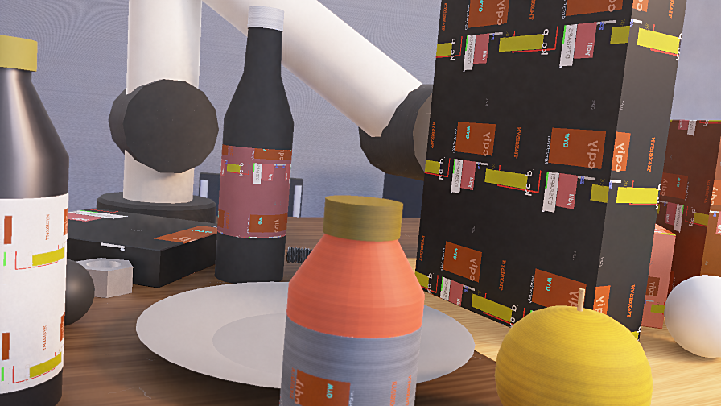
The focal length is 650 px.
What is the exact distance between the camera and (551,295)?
451 millimetres

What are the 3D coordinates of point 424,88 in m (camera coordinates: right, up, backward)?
(0.066, 0.118, -0.666)

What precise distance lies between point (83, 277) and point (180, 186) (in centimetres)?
35.3

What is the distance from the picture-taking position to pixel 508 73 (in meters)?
0.49

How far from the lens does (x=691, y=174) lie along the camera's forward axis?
58.3cm

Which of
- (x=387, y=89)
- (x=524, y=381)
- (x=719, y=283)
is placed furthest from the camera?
(x=387, y=89)

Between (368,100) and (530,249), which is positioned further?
(368,100)

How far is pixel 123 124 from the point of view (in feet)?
2.25

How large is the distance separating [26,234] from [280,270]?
0.996 feet

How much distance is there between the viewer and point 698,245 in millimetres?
568

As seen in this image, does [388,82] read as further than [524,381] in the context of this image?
Yes

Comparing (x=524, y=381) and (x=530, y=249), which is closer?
(x=524, y=381)

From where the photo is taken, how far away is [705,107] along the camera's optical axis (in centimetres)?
95.4

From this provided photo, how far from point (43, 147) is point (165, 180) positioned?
463mm

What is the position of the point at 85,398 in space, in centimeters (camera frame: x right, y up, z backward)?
(-13.2, -9.4, -31.2)

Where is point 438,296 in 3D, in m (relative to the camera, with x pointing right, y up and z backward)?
(0.066, -0.080, -0.555)

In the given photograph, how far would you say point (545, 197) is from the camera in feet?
1.50

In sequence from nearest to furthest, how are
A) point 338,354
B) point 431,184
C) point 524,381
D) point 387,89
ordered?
point 338,354
point 524,381
point 431,184
point 387,89

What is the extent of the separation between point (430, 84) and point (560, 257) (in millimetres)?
284

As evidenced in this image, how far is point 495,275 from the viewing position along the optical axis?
0.50 m

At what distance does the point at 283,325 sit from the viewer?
0.43 metres

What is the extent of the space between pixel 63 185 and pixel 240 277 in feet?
0.87

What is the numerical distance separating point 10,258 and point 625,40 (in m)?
0.36
